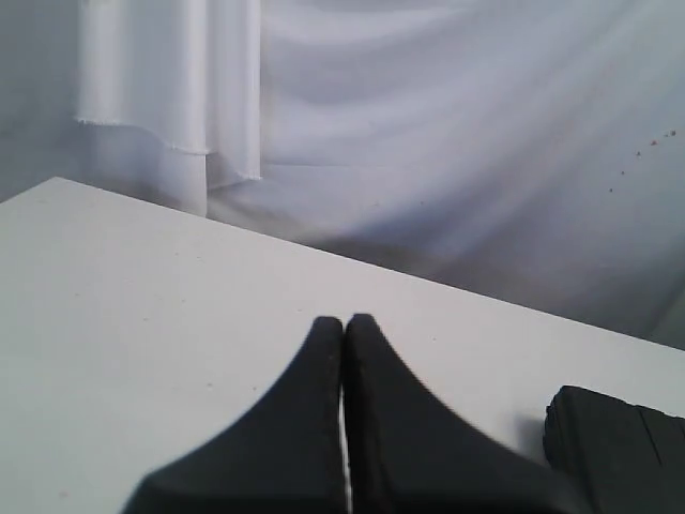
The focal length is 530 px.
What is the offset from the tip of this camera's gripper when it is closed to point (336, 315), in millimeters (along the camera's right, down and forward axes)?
(-6, 67, 516)

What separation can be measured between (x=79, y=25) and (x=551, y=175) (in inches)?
28.82

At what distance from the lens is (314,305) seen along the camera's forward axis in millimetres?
644

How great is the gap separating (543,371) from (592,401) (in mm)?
115

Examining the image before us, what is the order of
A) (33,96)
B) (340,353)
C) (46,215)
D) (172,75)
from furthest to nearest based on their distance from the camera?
1. (33,96)
2. (172,75)
3. (46,215)
4. (340,353)

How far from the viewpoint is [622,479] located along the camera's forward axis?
0.42 meters

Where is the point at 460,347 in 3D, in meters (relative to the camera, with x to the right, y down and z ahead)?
(0.143, 0.136, 0.627)

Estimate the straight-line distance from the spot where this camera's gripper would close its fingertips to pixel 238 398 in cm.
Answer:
40.8

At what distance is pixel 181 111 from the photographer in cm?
80.0

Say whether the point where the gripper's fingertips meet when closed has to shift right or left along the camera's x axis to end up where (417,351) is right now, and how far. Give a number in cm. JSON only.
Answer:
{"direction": "right", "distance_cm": 8.7}

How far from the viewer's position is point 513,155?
32.34 inches

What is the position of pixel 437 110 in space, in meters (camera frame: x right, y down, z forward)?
(0.149, -0.189, 0.814)

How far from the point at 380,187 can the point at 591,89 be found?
0.34 m

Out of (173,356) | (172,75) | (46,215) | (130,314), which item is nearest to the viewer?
(173,356)

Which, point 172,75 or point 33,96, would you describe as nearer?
point 172,75

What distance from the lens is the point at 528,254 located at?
89.6 centimetres

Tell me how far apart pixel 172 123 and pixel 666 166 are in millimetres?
751

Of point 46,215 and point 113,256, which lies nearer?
point 113,256

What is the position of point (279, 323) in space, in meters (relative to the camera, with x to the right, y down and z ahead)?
(-0.069, 0.103, 0.601)

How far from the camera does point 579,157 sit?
0.81 meters

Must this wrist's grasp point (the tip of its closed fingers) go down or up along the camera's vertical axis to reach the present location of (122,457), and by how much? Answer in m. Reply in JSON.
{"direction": "down", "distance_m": 0.146}

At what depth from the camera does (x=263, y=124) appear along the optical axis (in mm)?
874

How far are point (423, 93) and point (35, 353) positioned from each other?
24.04 inches

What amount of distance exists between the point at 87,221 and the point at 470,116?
56.9 cm

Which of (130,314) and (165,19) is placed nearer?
(130,314)

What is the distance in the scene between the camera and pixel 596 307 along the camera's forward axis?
36.44 inches

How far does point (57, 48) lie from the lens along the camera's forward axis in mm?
794
